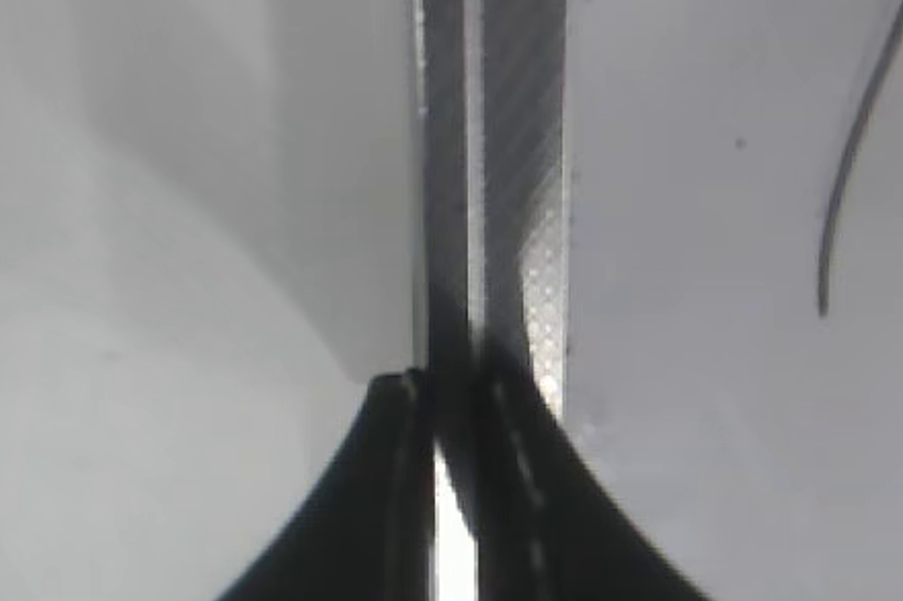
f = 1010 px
whats the distance gripper tips -> the frame strip at pixel 497,33
Measure in centimetres. Answer in JSON. Answer: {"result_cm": 5.6}
